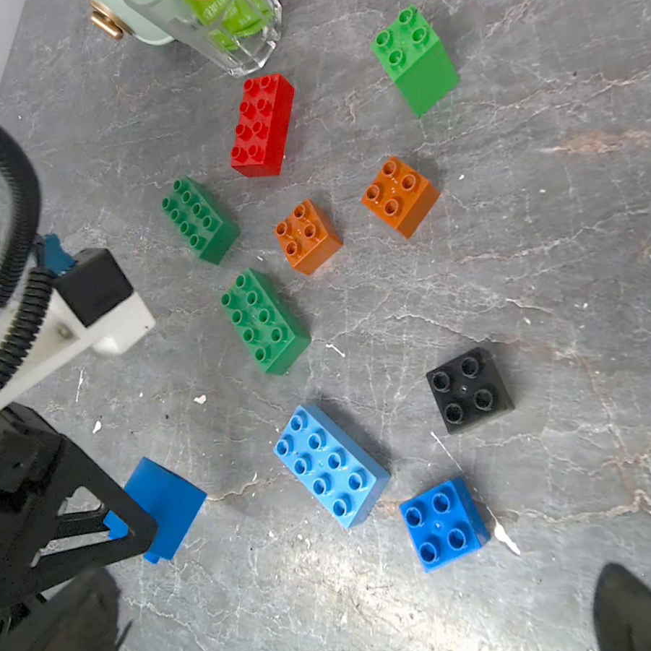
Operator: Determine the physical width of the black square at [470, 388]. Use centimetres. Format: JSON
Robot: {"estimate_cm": 3.5}
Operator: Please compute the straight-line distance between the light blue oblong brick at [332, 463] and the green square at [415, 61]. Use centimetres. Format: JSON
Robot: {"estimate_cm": 21.3}
